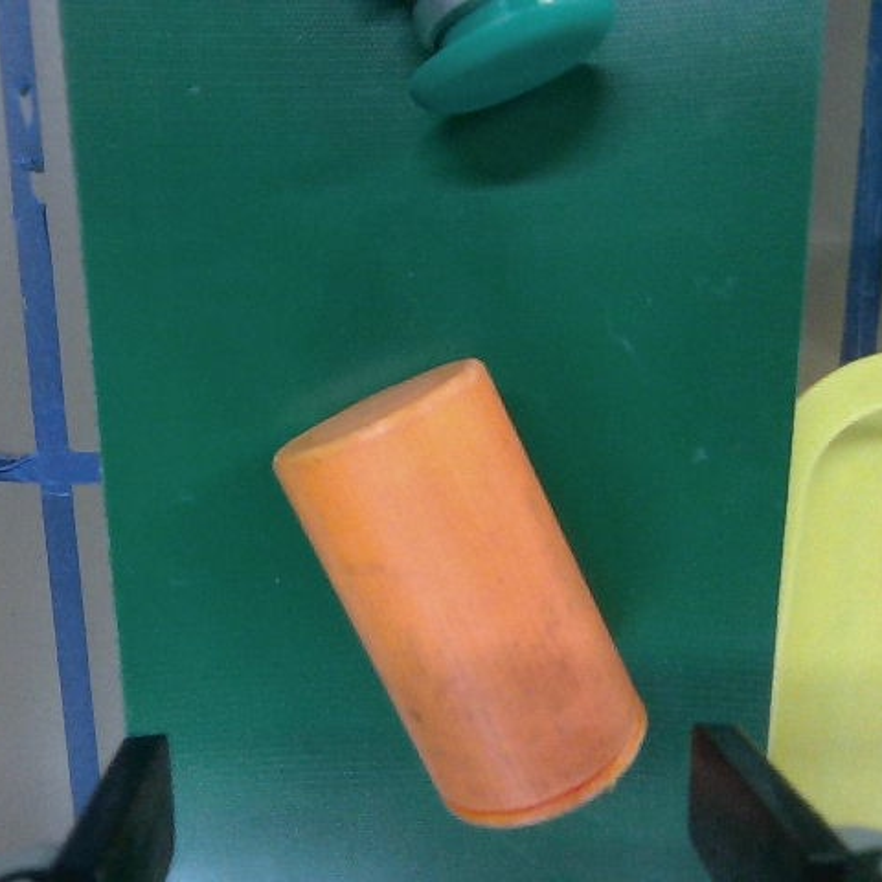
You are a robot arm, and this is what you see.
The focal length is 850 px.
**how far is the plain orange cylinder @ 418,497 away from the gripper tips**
Around 2.0 inches to the plain orange cylinder @ 418,497.

